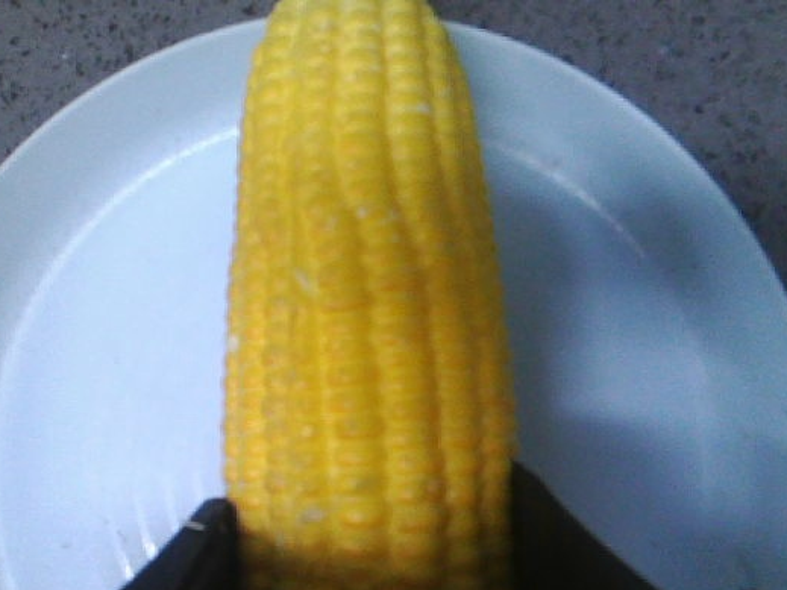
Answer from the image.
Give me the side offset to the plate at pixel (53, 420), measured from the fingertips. 7.4 centimeters left
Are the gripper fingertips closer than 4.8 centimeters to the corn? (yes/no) yes
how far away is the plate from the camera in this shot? 17.0 centimeters
